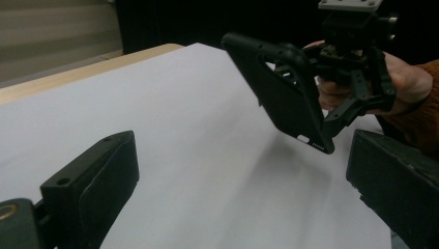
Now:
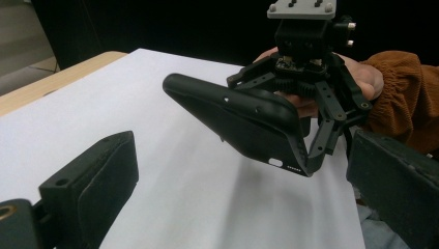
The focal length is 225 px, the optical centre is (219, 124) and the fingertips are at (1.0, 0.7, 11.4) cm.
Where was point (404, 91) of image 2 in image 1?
out of view
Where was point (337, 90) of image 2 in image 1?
[373, 82]
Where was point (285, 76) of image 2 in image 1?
[326, 62]
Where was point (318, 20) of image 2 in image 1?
[362, 12]
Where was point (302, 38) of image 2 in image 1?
[346, 28]
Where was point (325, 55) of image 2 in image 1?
[368, 49]
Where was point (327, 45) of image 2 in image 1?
[371, 39]
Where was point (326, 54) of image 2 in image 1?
[369, 48]
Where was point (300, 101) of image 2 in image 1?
[337, 88]
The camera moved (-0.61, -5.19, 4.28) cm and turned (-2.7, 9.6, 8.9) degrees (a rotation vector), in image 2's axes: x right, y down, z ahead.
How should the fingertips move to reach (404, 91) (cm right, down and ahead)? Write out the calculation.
In image 1: out of view, so can't triangulate
Depth by eye ≈ 26.7 cm
Right of the camera = (x − centre x) × depth ÷ focal length = (404 − 219) × 26.7 ÷ 225 = 22.0 cm
Down from the camera = (y − centre y) × depth ÷ focal length = (91 − 124) × 26.7 ÷ 225 = -3.9 cm
Offset = (right, down, depth) − fingertips = (22.0, -3.9, 26.7) − (1.0, 0.7, 11.4) = (21.0, -4.6, 15.3) cm
Would closing now pinch that exact spot? no
